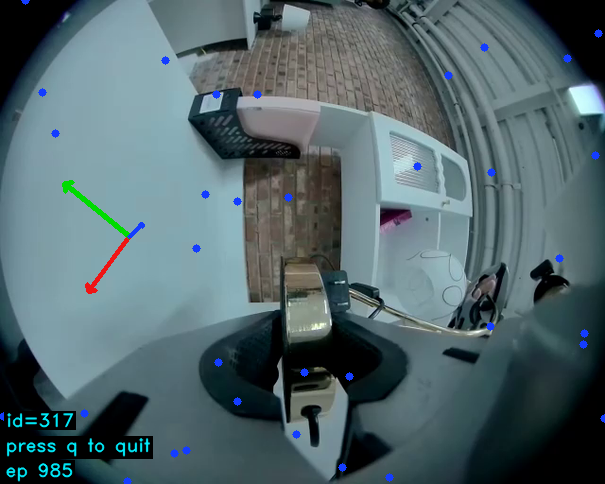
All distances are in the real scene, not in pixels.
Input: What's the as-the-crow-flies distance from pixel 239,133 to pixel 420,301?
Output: 92.8cm
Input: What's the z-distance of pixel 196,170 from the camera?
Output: 31.7cm
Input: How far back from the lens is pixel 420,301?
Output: 49.7cm
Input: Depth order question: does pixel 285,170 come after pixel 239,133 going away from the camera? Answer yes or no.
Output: Yes
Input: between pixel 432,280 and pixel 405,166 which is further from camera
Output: Pixel 432,280
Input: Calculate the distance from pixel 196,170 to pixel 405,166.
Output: 63.0cm
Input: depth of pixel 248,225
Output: 62.0cm
